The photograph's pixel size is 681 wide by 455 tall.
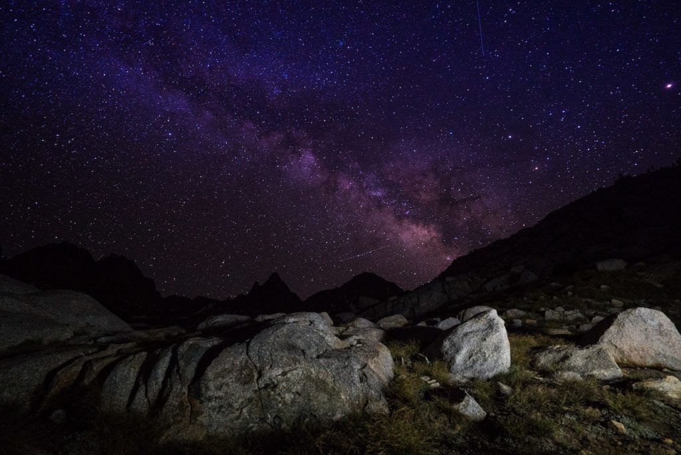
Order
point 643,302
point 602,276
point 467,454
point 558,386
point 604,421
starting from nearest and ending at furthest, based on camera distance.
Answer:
1. point 467,454
2. point 604,421
3. point 558,386
4. point 643,302
5. point 602,276

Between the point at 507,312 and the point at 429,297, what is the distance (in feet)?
61.5

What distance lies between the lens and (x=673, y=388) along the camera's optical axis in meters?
6.45

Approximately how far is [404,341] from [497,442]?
5.64 m

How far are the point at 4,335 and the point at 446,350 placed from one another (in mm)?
15551

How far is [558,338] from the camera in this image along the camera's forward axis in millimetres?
11312

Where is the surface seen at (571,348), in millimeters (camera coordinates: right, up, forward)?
(6919, -3614, 8297)

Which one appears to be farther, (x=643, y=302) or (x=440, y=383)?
(x=643, y=302)

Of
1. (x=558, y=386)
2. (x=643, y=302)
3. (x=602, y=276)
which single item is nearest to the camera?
(x=558, y=386)

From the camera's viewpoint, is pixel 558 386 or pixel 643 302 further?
pixel 643 302

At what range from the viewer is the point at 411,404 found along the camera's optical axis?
614 cm

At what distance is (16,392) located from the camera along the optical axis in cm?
756

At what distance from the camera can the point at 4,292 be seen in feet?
42.0

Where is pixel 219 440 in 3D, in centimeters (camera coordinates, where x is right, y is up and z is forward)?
(-243, -427, 557)

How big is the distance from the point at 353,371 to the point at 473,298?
29.0m

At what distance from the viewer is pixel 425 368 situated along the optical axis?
788 centimetres

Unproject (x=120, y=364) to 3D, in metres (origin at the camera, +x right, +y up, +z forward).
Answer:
(-5.71, -3.57, 7.20)

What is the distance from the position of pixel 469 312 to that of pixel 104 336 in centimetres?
1693

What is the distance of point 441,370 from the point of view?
7676 mm

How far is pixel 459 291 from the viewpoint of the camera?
1423 inches

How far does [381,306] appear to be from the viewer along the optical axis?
41.0 metres

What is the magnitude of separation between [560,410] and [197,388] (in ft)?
26.0

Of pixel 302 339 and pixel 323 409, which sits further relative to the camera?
pixel 302 339
